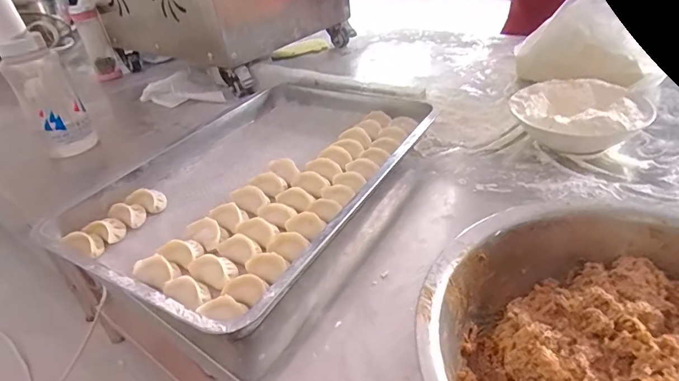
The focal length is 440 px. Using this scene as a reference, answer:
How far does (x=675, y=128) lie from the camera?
1.978 ft

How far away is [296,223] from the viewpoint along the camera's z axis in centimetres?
50.9

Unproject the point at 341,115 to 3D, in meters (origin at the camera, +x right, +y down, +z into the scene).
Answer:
(0.003, -0.129, 0.753)

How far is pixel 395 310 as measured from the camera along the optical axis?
0.415 meters

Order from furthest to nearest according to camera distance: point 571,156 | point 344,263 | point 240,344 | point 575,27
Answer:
1. point 575,27
2. point 571,156
3. point 344,263
4. point 240,344

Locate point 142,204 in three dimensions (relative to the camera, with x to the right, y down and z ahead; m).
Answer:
(-0.267, 0.019, 0.591)

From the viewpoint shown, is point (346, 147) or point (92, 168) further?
point (92, 168)

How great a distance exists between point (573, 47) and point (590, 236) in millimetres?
455

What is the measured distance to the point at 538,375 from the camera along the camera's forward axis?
28.7cm

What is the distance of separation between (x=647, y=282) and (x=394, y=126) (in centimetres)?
40.3

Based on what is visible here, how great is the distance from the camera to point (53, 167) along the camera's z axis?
780 mm

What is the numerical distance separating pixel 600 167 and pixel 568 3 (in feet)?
1.170

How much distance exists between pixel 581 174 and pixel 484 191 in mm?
127

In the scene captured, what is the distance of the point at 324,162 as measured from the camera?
60.3 centimetres

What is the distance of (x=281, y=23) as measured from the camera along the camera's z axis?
0.958 meters

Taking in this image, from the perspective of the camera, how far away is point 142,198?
0.588 metres

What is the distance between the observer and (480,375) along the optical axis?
33.4 centimetres

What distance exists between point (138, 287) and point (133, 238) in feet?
0.540

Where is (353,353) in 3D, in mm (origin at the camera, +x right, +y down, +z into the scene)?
(12, 142, 380)

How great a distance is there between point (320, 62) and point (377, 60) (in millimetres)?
157

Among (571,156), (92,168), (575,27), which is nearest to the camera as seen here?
(571,156)

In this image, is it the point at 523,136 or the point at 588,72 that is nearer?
the point at 523,136
